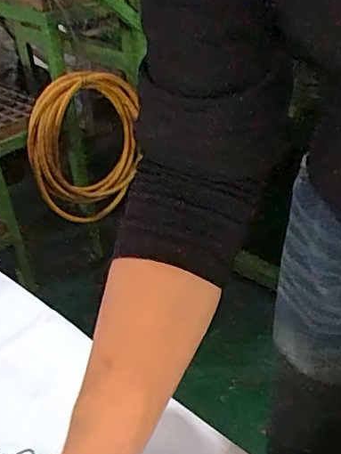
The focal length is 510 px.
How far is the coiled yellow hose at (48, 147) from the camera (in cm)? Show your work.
Edge pixels: (82, 70), (82, 223)
Real size ≈ 41.1 cm
Size in the image = 223 − 70 = 153 px
Distance = focal length × real size ÷ size in the image = 510 × 41.1 ÷ 153 = 137.0 cm
